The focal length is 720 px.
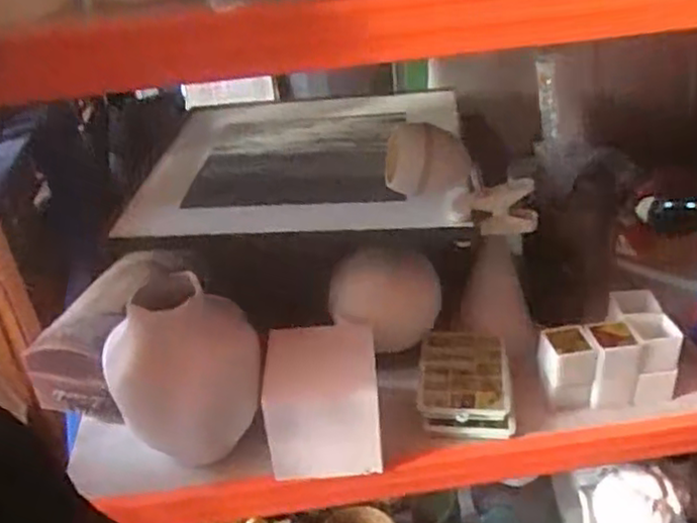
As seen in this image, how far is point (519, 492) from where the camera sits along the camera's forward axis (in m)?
1.369

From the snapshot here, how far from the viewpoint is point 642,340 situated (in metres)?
0.930

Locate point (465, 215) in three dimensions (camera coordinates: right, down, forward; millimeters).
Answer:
(150, -59, 924)

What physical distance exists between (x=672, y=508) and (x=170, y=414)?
729mm

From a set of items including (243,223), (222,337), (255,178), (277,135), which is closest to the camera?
(222,337)

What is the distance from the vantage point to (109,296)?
105.8 cm

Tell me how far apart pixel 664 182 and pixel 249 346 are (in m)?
0.832

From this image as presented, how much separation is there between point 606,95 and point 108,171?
99.3cm

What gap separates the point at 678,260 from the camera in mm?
1306

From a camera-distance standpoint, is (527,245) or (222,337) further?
(527,245)

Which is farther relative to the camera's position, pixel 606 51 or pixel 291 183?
pixel 606 51

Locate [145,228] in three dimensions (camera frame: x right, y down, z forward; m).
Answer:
(-0.276, -0.045, 0.978)

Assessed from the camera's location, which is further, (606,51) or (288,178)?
(606,51)

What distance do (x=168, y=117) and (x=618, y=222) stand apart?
930 mm

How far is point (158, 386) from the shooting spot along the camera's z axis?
0.902 meters

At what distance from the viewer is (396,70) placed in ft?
4.596

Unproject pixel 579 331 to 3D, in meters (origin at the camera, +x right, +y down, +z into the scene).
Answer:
(0.312, 0.095, 0.967)

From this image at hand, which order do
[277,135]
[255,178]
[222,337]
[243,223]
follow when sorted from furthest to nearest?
[277,135] > [255,178] > [243,223] > [222,337]

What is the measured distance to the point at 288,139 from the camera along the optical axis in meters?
1.150

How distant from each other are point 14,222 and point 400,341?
63.0 centimetres

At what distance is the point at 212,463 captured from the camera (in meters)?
0.928

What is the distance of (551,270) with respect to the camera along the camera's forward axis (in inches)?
49.96

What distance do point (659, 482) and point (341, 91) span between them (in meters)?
0.877
